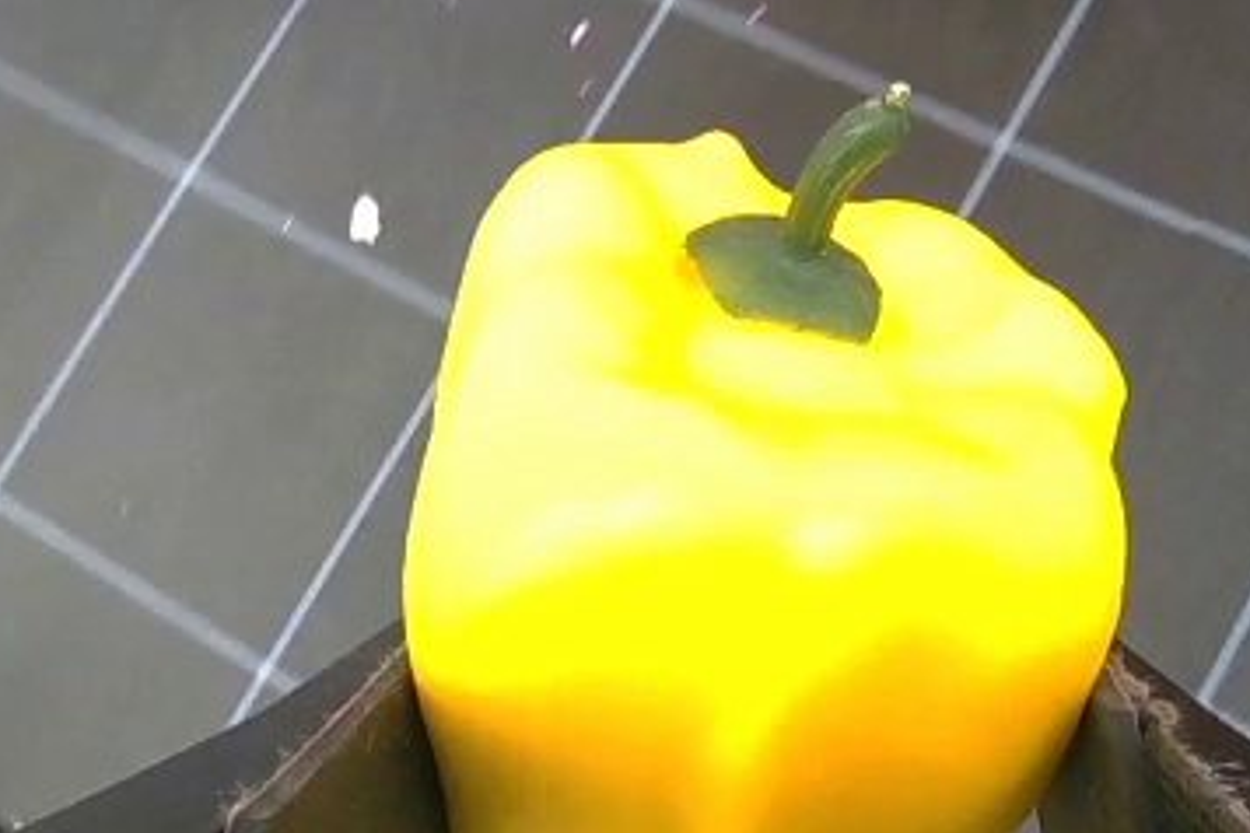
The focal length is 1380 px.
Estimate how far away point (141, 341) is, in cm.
39.1
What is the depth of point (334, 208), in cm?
38.9
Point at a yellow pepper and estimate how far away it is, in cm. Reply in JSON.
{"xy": [765, 551], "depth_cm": 10.4}
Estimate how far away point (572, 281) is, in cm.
11.8
